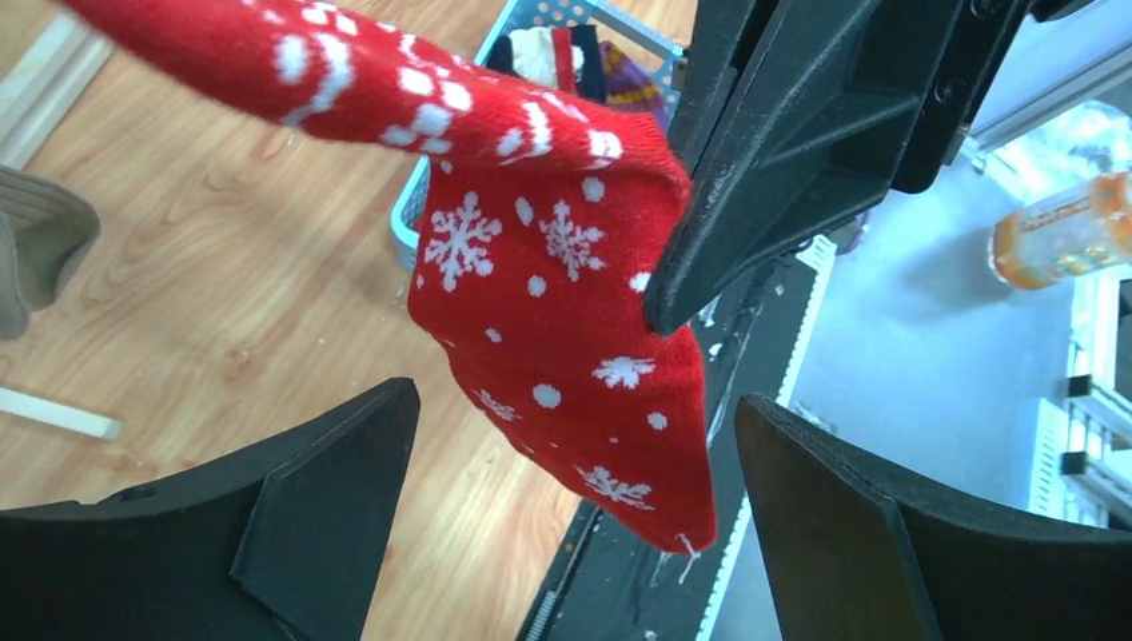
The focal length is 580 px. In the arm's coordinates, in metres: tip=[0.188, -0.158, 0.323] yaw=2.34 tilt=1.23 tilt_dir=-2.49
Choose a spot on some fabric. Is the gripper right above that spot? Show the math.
Fabric: pixel (559, 186)
Going straight down, the gripper lands at: (573, 398)
Error right in the image ≈ -0.021 m
Error up in the image ≈ 0.026 m
Image right, in the arm's axes = (cos(yaw), sin(yaw)) = (cos(2.34), sin(2.34)) = (-0.696, 0.718)
Image up, in the arm's axes = (-sin(yaw), cos(yaw)) = (-0.718, -0.696)
Move = error right × image right + error up × image up = -0.021 × (-0.696, 0.718) + 0.026 × (-0.718, -0.696) = (-0.004, -0.033) m
Goal = tip + move = (0.188, -0.158) + (-0.004, -0.033) = (0.184, -0.191) m
Length of the move = √((-0.004)² + (-0.033)²) = 0.033 m
Lined up (within 0.02 m)? 0.033 ≥ 0.02, so no
